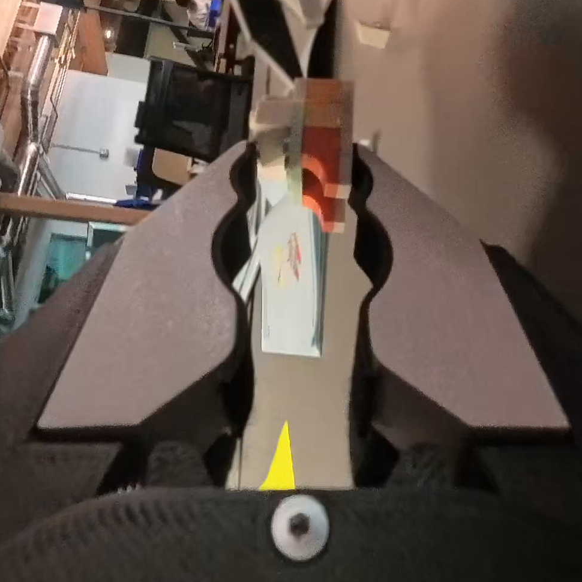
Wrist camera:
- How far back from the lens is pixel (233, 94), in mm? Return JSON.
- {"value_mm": 2210}
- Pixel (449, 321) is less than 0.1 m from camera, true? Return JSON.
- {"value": true}
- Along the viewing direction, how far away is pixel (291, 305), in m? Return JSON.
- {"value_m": 0.340}
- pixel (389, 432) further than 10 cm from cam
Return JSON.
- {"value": false}
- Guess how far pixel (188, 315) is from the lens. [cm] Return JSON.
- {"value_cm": 8.2}
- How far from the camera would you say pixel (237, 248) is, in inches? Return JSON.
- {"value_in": 4.1}
